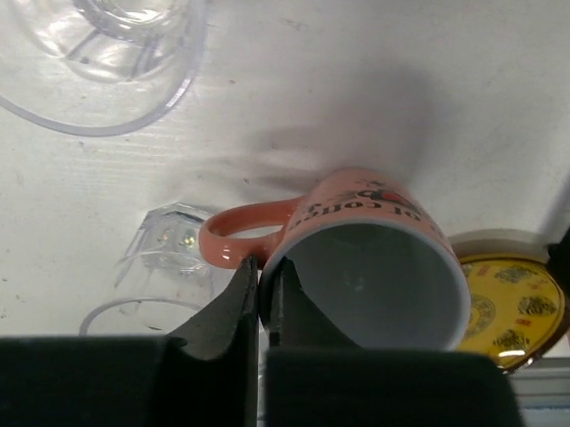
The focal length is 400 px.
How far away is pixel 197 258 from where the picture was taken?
0.769 ft

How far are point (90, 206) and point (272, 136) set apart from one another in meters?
0.10

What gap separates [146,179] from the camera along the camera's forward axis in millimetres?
201

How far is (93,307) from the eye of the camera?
0.838 feet

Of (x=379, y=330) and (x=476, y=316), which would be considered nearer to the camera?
(x=379, y=330)

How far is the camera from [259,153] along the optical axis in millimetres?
195

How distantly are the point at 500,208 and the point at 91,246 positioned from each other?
9.18 inches

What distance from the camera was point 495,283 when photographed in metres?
0.26

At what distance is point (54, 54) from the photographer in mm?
162

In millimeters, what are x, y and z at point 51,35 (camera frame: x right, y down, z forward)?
(-93, -71, 158)

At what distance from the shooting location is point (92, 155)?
19.1 cm

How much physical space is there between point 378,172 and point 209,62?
0.10 meters

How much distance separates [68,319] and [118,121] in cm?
15.2

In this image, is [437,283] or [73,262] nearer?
[437,283]

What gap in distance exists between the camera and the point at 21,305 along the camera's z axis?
0.25 m

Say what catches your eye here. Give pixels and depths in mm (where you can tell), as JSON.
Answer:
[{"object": "clear glass", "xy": [85, 54]}, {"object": "salmon-pink mug", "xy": [369, 267], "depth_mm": 185}, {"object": "yellow plate", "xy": [512, 309], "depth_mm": 278}]

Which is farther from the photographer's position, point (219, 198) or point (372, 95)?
point (219, 198)

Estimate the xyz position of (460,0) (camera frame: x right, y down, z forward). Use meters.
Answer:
(0.070, -0.085, 0.159)
